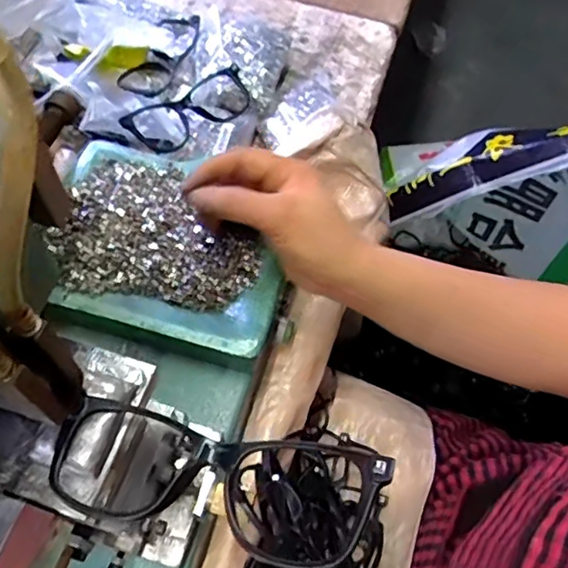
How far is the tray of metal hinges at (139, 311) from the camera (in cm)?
43.4
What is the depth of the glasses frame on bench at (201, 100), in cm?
54.4
